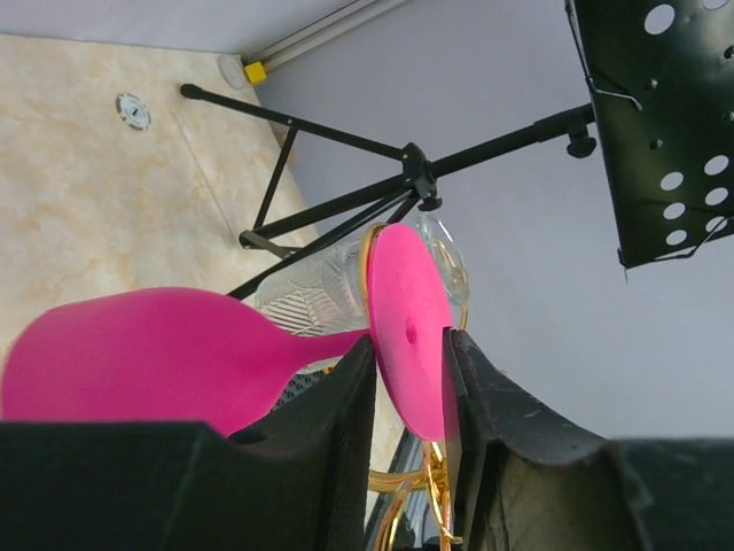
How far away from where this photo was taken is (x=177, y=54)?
655mm

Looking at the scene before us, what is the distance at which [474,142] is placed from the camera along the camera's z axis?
783 millimetres

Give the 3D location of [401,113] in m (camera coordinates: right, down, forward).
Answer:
(0.058, -0.264, 0.803)

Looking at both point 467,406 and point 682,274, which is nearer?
point 467,406

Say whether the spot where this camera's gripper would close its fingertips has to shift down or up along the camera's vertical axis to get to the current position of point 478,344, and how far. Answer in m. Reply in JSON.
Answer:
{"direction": "down", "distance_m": 0.108}

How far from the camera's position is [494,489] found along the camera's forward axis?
0.072 m

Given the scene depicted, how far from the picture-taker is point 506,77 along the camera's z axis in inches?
28.93

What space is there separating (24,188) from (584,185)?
2.299ft

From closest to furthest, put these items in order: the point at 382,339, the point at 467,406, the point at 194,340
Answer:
the point at 467,406 → the point at 382,339 → the point at 194,340

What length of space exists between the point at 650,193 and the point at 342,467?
1.656ft

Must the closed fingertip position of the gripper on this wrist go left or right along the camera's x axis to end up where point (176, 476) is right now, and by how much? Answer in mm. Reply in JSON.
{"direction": "left", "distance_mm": 27}

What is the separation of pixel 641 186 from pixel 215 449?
1.746 feet

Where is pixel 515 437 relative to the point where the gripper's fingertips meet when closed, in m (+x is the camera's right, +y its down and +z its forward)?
(0.007, 0.004, -0.080)

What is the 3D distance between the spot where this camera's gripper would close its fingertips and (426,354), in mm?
31

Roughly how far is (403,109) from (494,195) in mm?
204

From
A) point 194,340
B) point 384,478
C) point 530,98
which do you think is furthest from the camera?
point 530,98

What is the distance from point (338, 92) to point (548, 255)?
440mm

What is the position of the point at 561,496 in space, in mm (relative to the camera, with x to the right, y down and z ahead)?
(19, 22, 47)

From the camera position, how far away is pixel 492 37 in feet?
2.368

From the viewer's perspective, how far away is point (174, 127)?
614mm

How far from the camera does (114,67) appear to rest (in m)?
0.556

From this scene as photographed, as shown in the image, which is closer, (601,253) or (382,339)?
(382,339)

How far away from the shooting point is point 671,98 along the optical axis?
40.9cm

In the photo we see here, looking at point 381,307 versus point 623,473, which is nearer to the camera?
point 623,473

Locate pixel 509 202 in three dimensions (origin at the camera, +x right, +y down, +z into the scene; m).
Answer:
(0.235, -0.119, 0.795)

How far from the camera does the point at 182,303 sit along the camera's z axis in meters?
0.201

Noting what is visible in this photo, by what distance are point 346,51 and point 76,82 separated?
0.419 metres
